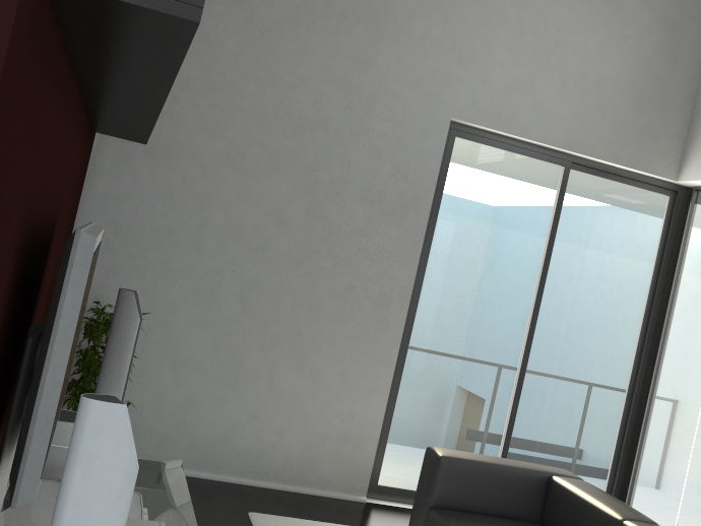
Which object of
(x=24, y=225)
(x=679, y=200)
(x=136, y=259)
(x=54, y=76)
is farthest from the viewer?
(x=679, y=200)

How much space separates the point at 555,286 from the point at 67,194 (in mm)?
3744

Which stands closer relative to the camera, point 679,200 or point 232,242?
point 232,242

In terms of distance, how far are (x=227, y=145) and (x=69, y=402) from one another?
1865 mm

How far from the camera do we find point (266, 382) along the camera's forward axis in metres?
5.98

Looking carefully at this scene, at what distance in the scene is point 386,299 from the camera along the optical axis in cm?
615

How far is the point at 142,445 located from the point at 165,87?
350 cm

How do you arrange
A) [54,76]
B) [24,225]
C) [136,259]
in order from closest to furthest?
[54,76] < [24,225] < [136,259]

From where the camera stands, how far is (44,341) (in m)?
2.64

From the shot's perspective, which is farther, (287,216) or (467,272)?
(467,272)

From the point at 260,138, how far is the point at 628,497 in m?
3.77

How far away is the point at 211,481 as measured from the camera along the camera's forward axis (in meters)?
5.85

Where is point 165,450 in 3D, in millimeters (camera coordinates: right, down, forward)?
(-1186, 1199, 5839)

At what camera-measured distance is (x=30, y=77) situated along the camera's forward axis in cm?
190

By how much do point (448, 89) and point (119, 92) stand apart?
3.37m

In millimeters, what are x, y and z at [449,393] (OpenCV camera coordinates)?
(705, 927, 6415)

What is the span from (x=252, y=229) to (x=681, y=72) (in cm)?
341

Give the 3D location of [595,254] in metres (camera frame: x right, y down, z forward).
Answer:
(1.83, -0.06, 6.67)

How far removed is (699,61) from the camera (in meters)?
6.65

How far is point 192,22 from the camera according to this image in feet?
6.03

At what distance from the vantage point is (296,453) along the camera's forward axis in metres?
6.06

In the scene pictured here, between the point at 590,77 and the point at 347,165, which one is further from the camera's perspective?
the point at 590,77

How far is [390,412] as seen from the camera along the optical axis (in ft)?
20.7
